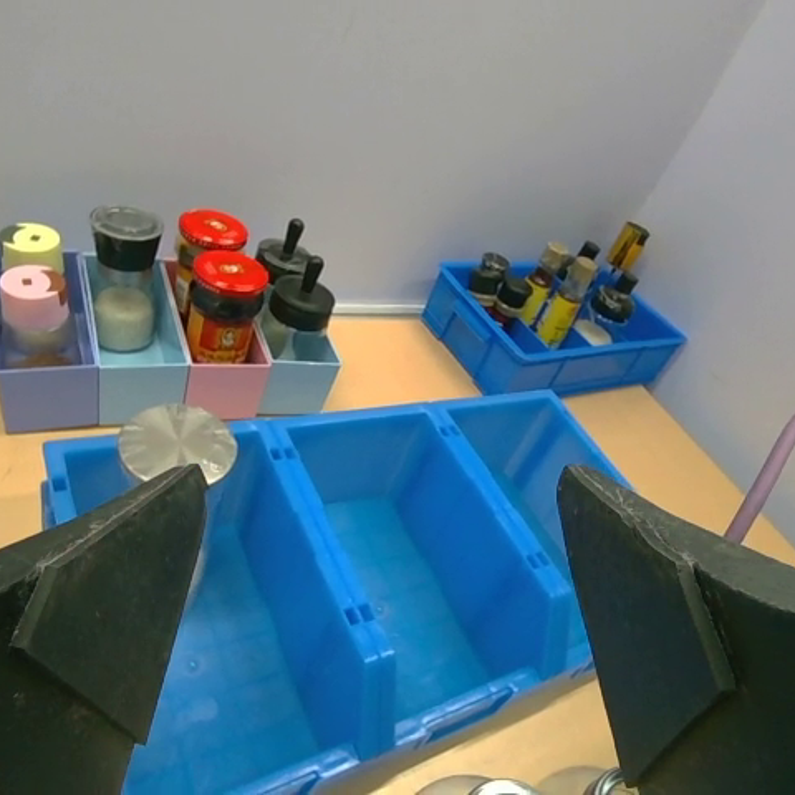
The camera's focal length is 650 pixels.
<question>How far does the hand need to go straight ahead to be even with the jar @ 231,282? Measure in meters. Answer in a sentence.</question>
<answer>Ignoring sideways offset, the jar @ 231,282 is ahead of the fingertips along the gripper's pointing direction by 0.348 m.</answer>
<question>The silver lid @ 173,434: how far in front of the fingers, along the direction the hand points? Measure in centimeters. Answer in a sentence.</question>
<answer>The remaining forward travel before the fingers are even with the silver lid @ 173,434 is 14.8 cm.</answer>
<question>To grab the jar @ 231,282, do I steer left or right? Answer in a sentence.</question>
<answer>Relative to the end effector, the jar @ 231,282 falls on the left.</answer>
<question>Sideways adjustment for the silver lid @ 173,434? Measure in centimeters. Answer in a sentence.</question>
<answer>Relative to the jaws, the side-to-side position of the silver lid @ 173,434 is 13.2 cm left.</answer>
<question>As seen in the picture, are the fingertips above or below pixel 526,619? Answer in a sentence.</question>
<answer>The fingertips appear above pixel 526,619 in the picture.</answer>
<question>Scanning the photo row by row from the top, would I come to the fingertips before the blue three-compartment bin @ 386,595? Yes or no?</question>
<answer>Yes.</answer>
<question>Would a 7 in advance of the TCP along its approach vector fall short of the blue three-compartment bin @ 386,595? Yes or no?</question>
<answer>No</answer>
